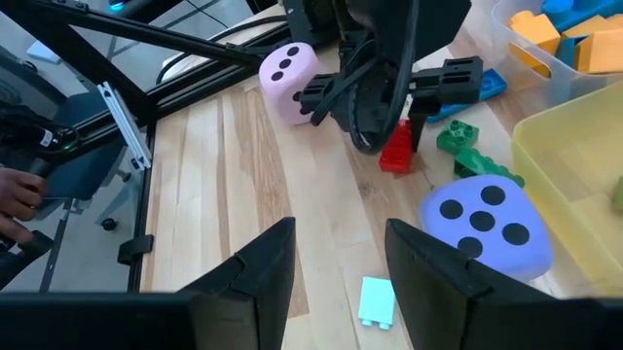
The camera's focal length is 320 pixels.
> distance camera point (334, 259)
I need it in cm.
~34.7 cm
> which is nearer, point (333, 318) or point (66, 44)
point (333, 318)
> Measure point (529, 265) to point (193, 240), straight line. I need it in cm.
~37.7 cm
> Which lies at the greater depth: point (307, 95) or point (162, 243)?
point (162, 243)
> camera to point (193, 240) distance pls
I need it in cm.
~42.8 cm
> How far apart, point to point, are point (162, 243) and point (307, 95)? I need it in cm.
~29.3 cm
